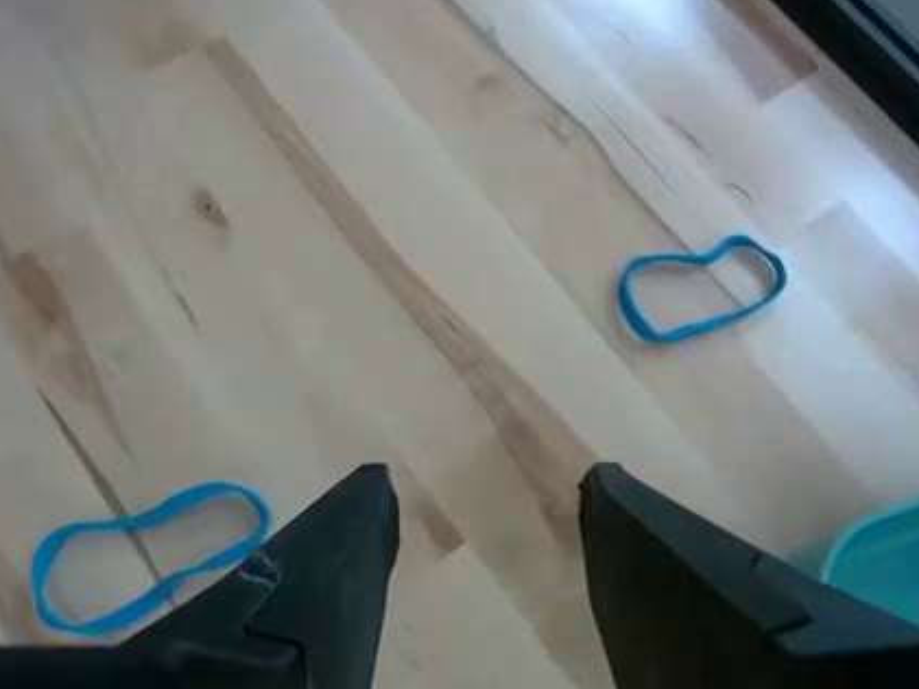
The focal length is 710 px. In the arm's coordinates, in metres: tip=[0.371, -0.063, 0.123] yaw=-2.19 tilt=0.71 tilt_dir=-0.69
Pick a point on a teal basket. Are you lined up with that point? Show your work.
Teal basket: pixel (902, 559)
Where the gripper would land if lowered vertically: (436, 572)
Error right in the picture: about 0.166 m
Error up in the picture: about 0.005 m
Picture right, in the arm's axes = (cos(yaw), sin(yaw)) = (cos(-2.19), sin(-2.19)) = (-0.580, -0.814)
Picture up, in the arm's axes = (-sin(yaw), cos(yaw)) = (0.814, -0.580)
Move = error right * picture right + error up * picture up = 0.166 * (-0.580, -0.814) + 0.005 * (0.814, -0.580) = (-0.092, -0.138) m
New position = tip + move = (0.371, -0.063) + (-0.092, -0.138) = (0.279, -0.201) m
Length of the move = sqrt((-0.092)^2 + (-0.138)^2) = 0.166 m
Lined up (within 0.02 m)? 0.166 >= 0.02, so no
